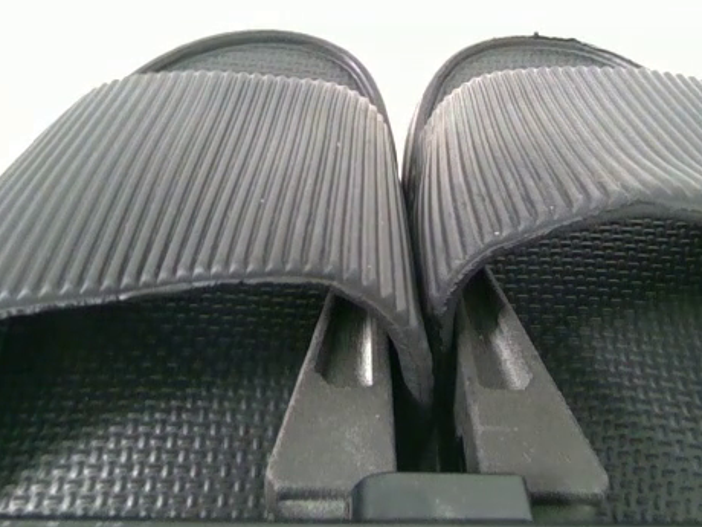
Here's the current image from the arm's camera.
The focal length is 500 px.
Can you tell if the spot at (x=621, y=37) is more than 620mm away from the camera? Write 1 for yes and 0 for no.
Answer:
0
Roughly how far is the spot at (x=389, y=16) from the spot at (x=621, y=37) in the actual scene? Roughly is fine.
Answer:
170mm
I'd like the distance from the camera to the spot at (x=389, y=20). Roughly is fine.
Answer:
372mm
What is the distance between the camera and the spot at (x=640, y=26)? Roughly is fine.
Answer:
338mm
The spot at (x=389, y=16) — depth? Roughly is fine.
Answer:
375mm
